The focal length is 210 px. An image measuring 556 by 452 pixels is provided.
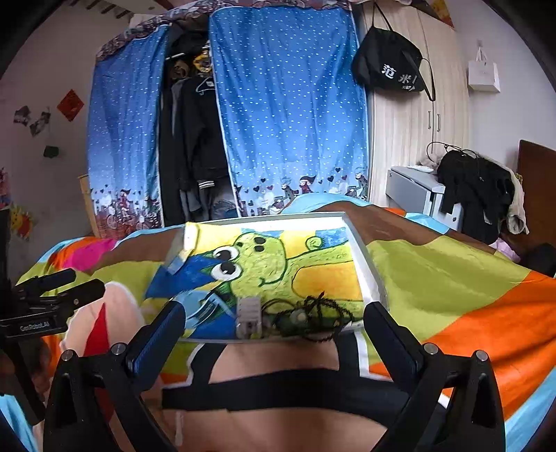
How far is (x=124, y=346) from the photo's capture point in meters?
0.063

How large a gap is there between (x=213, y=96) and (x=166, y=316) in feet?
3.715

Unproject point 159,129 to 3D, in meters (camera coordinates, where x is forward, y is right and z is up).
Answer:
(0.868, -0.588, 0.579)

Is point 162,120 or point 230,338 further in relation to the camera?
point 162,120

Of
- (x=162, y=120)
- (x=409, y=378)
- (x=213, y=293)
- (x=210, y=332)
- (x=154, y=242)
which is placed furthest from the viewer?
(x=162, y=120)

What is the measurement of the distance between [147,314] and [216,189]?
133.4cm

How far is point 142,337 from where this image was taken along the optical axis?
7.1 cm

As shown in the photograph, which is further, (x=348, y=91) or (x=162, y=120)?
(x=162, y=120)

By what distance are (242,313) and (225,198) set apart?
1353mm

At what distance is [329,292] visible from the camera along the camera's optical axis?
324 millimetres

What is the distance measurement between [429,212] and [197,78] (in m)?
1.216

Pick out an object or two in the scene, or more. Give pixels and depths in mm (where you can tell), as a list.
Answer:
- hair clip (248,313): 252 mm
- matt sheet (313,264): 370 mm
- curtain (288,115): 828 mm
- wardrobe (417,146): 824 mm
- shallow tray (365,264): 339 mm
- bead strand (327,309)

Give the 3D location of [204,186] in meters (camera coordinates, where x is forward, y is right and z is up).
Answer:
(1.109, -0.388, 0.307)

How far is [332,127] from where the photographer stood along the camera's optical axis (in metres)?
0.789

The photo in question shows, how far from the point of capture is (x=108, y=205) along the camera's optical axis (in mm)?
1067

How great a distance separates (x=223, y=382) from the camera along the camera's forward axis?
0.233m

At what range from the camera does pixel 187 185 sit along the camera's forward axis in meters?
1.029

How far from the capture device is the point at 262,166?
3.101 ft
